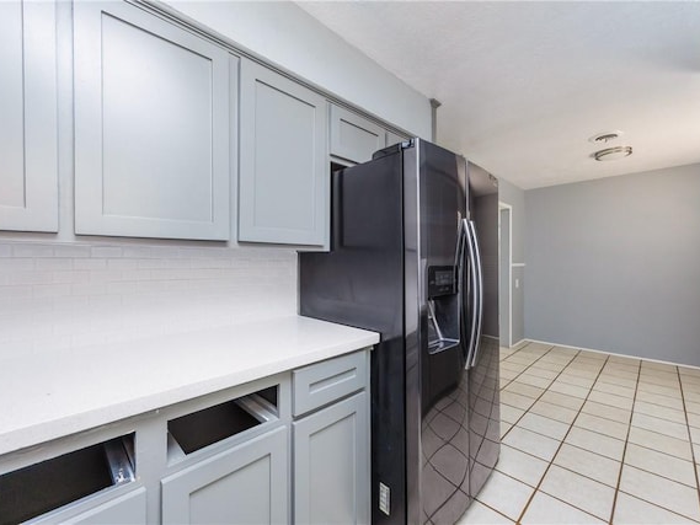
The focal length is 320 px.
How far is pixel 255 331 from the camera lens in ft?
4.88

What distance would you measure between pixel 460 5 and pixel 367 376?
1798 millimetres

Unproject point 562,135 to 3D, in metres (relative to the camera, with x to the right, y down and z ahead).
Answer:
(1.99, -1.18, 2.91)

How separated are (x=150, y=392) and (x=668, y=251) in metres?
5.42

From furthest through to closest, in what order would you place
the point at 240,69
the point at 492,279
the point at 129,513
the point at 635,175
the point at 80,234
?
the point at 635,175, the point at 492,279, the point at 240,69, the point at 80,234, the point at 129,513

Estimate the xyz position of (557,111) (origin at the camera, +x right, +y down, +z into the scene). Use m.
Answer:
(1.64, -1.19, 2.46)

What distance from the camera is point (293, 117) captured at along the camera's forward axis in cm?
146

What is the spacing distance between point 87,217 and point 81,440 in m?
0.62

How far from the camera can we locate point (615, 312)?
421 centimetres

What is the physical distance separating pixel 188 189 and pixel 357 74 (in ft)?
4.22

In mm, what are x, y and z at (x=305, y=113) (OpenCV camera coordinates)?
(-207, -706, 1506)

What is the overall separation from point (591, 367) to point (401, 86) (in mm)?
3944

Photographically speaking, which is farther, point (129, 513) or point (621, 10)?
point (621, 10)

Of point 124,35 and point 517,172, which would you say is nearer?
point 124,35

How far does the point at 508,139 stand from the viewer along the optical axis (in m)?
3.03

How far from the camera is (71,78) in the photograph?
0.94m

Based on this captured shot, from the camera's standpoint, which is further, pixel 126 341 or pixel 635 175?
pixel 635 175

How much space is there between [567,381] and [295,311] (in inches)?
126

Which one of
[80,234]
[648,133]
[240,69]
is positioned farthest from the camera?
[648,133]

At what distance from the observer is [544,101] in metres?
2.32

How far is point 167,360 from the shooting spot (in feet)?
3.48

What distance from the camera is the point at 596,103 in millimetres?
2327

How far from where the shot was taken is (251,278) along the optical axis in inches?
68.1
